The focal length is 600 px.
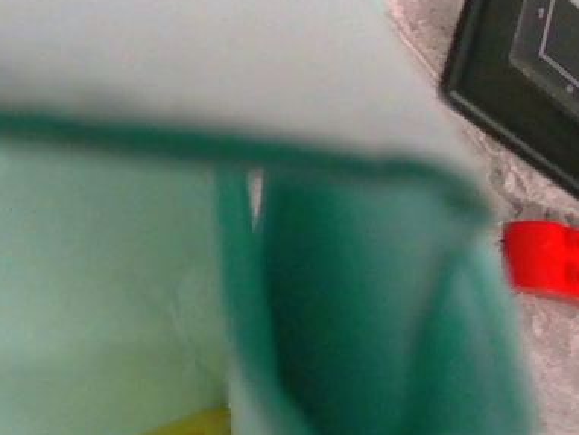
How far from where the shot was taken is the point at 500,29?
0.270 metres

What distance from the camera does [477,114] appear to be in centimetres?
28.8

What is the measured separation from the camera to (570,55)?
0.273m

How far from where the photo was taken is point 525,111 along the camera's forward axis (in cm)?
27.8

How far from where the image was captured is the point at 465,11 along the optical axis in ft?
0.988

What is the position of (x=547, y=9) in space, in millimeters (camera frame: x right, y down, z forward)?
(116, -94, 271)

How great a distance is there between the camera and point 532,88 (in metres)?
0.261

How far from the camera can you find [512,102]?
0.905ft

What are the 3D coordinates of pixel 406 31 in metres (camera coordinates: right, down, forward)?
(0.055, -0.088, 0.283)

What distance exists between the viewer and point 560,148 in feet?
0.965

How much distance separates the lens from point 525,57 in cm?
25.6
